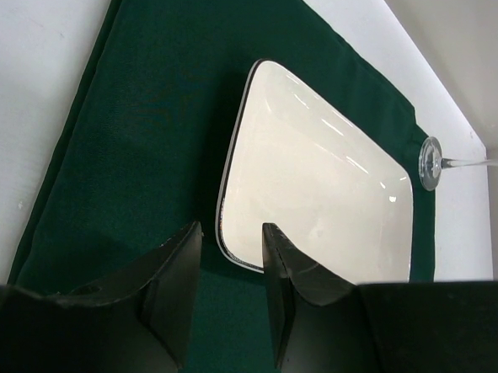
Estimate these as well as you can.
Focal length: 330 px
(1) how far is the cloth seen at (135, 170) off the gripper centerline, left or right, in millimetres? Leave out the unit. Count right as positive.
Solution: -59
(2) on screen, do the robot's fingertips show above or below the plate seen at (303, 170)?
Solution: below
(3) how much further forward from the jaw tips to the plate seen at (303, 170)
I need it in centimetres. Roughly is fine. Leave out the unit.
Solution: 11
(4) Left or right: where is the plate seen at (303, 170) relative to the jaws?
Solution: right
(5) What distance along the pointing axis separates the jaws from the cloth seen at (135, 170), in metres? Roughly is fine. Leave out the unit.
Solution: 0.05
